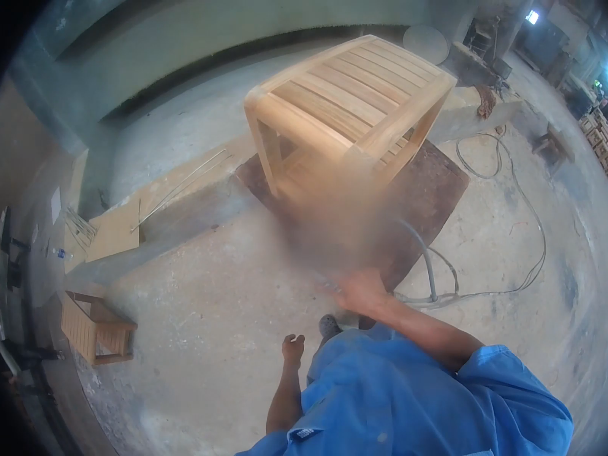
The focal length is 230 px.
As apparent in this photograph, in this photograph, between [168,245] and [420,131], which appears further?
[168,245]

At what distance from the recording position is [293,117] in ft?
1.27

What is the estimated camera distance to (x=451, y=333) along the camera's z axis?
0.32m

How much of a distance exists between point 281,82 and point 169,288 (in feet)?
5.04

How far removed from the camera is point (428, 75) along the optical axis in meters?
0.45

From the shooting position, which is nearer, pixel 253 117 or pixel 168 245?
pixel 253 117

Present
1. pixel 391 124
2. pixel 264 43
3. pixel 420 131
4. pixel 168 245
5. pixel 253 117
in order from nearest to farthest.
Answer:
pixel 391 124, pixel 253 117, pixel 420 131, pixel 168 245, pixel 264 43

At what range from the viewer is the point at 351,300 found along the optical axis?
385 mm

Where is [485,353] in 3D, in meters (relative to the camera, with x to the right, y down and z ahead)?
(0.253, 0.183, 0.220)

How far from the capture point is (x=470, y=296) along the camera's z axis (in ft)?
4.18

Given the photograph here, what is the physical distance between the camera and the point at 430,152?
89.4 centimetres

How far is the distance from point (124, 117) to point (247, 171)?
6.904 feet

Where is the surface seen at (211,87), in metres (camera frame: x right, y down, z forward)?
(-0.971, -1.403, 1.914)

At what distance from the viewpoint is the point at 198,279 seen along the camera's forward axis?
55.59 inches

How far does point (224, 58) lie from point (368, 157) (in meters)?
2.39

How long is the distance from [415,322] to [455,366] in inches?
4.69

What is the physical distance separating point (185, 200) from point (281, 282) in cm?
73.1

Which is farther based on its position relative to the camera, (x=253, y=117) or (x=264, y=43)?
(x=264, y=43)

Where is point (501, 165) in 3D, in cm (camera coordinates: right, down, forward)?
(193.1, -63.8, 163.6)

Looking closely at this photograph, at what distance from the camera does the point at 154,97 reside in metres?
1.75

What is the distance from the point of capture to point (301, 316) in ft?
4.29

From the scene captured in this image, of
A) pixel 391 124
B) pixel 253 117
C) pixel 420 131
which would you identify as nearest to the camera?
pixel 391 124

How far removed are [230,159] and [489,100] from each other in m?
2.15
